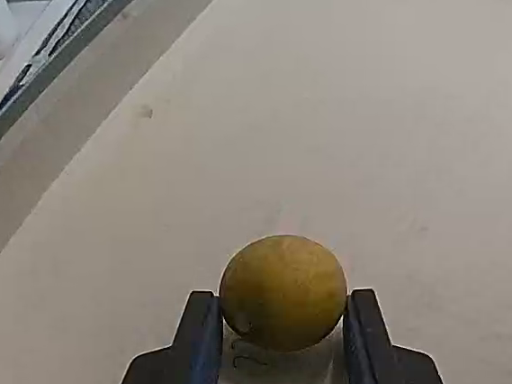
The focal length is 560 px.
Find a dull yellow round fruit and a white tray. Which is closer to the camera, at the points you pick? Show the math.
Dull yellow round fruit: at (284, 289), depth ≈ 10.9 cm
White tray: at (469, 78), depth ≈ 17.7 cm
Compare the depths: 10.9 < 17.7
Closer to the camera: dull yellow round fruit
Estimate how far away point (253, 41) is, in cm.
19.6
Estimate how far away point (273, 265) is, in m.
0.111
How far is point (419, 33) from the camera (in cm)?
19.2
